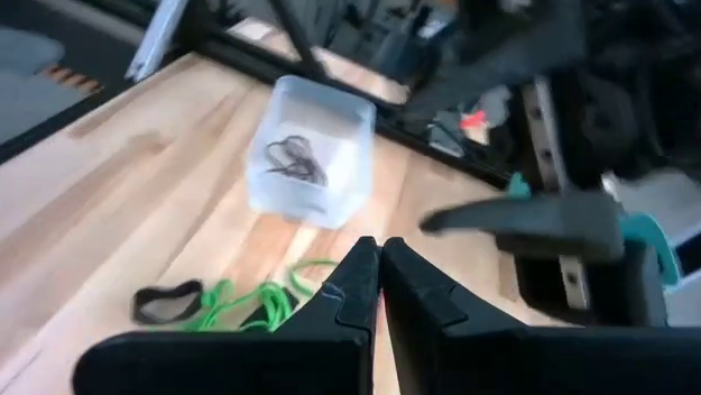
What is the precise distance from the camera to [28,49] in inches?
23.14

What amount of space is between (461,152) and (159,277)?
0.435 m

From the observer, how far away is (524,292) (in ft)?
0.642

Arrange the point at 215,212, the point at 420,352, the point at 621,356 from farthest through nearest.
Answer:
1. the point at 215,212
2. the point at 420,352
3. the point at 621,356

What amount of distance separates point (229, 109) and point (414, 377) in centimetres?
48.1

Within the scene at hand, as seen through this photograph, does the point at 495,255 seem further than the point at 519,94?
Yes

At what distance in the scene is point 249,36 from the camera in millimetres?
629

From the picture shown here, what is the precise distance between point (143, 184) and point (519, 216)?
0.361 m

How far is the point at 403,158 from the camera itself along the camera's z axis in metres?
0.541

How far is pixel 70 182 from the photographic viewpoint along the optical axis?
0.347 m

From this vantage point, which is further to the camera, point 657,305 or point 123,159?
point 123,159

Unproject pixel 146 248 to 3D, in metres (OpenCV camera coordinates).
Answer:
(-0.183, 0.046, 0.327)

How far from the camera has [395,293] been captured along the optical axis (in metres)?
0.086

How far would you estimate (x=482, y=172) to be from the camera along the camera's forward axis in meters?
0.555

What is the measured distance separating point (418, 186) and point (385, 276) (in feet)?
1.393

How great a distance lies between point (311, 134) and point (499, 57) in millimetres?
384

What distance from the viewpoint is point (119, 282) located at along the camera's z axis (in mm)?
301

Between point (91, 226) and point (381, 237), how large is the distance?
286 mm

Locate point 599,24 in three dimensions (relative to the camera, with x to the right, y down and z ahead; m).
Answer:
(0.108, -0.075, 0.156)

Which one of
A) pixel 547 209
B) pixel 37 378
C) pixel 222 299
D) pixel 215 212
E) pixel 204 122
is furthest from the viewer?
pixel 204 122

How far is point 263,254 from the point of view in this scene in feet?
1.182

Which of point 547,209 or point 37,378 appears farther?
point 37,378

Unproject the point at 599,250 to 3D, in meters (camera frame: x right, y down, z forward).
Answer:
(0.100, 0.021, 0.145)
